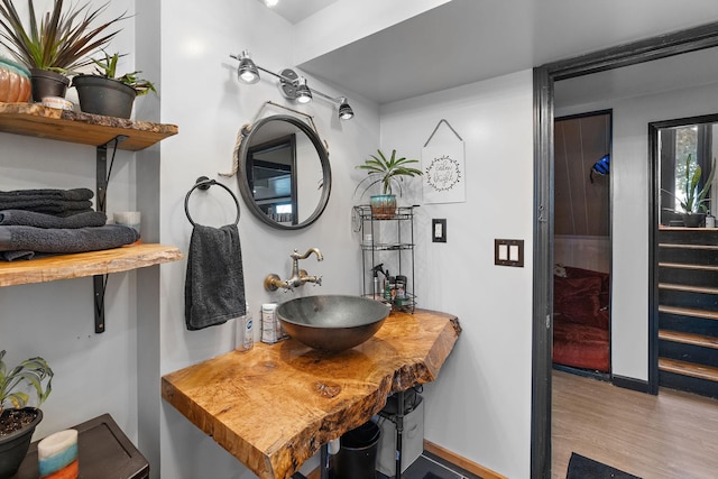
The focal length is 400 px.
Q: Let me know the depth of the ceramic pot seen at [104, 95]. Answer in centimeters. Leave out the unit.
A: 103.9
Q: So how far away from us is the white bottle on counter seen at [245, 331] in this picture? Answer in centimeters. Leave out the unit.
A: 141.5
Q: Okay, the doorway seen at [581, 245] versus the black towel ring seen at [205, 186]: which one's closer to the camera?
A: black towel ring
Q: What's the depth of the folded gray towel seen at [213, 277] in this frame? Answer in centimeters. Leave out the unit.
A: 127.1
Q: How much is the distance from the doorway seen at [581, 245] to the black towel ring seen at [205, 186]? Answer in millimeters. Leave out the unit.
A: 2584
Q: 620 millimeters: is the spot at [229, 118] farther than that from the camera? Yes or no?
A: Yes
